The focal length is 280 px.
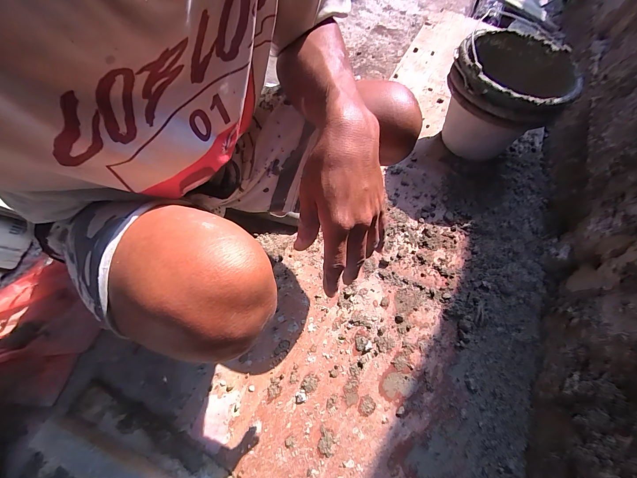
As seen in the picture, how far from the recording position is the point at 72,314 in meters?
0.517

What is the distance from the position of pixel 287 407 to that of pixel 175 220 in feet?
1.251

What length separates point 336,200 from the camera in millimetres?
238

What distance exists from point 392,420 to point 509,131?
0.656 m

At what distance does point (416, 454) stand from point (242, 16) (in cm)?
58.4

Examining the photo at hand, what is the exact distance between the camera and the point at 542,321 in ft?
1.682

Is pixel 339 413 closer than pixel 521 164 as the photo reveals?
Yes

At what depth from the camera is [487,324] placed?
52.4 cm

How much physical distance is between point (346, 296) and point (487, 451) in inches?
12.42

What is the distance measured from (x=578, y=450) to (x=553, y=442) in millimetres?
37

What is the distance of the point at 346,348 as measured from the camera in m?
0.506

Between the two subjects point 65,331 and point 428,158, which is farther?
point 428,158

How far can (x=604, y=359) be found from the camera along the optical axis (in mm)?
387

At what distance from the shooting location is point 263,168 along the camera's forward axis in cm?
41.9

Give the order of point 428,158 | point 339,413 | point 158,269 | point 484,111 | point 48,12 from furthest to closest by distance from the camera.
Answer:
point 428,158
point 484,111
point 339,413
point 158,269
point 48,12

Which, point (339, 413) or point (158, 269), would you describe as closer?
point (158, 269)

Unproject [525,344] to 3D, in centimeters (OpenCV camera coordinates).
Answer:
(37.2, 19.0, 50.4)

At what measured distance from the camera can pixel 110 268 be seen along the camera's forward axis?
21.7cm

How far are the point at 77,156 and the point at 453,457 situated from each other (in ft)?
1.896

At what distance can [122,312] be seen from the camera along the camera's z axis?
21.5cm

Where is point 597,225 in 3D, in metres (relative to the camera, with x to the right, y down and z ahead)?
(0.494, -0.024, 0.496)

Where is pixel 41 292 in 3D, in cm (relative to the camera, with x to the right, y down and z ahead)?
(-50.5, 9.8, 51.2)

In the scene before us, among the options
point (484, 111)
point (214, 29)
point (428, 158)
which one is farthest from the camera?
point (428, 158)
